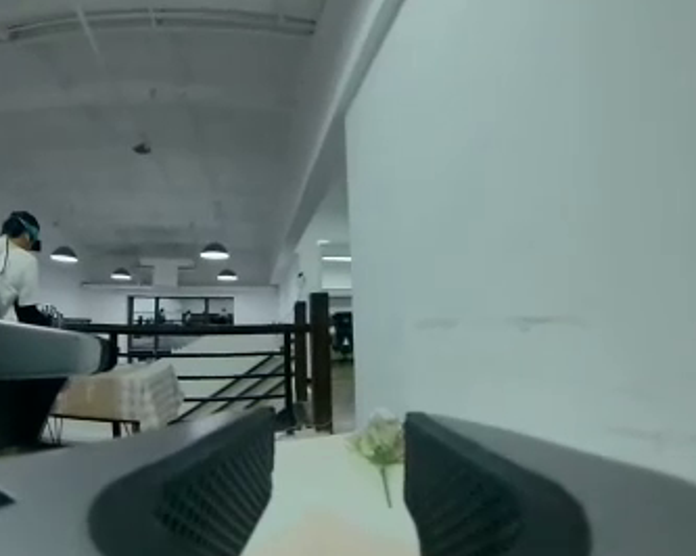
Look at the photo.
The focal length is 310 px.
Identify whichever of the flowers @ (385, 444) and point (99, 195) lies farther from the camera.
point (99, 195)
Of point (233, 270) and point (207, 107), which one is farther from the camera?
point (233, 270)
How far is point (82, 400) from where the picture was taken, in m? A rough figure will do.
1.5
